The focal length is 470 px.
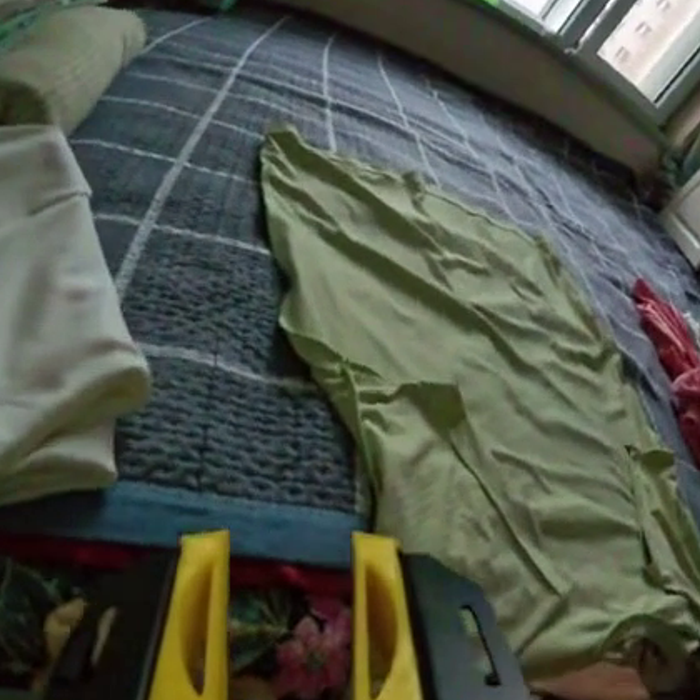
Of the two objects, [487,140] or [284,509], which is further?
[487,140]

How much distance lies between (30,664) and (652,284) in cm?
174.7

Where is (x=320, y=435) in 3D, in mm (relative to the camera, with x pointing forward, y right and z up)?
(338, -21, -61)

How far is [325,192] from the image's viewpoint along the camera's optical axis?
64.9 centimetres

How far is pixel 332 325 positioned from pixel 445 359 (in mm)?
132

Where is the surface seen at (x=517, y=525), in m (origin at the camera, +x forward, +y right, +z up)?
(0.368, 0.147, -0.139)

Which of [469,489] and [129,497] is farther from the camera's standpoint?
[469,489]

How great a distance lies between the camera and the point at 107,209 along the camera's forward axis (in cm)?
44.2

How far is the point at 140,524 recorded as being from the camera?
23.3cm

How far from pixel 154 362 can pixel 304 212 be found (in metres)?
0.320

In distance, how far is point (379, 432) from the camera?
0.350 metres

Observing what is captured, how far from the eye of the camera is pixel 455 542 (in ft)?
1.060

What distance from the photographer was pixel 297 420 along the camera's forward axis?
0.339m

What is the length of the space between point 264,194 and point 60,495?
44.2 cm

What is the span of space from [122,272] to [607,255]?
52.72 inches

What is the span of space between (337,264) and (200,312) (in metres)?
0.193

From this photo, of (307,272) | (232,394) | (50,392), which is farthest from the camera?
(307,272)

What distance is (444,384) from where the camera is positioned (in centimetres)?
42.6

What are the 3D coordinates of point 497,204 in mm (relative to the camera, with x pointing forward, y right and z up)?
(1022, 316, 331)

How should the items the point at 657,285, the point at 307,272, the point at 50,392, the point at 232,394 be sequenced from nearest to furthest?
the point at 50,392 → the point at 232,394 → the point at 307,272 → the point at 657,285

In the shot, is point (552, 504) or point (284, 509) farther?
point (552, 504)

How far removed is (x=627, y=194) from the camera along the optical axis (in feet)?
7.273

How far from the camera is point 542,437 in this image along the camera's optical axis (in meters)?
0.490
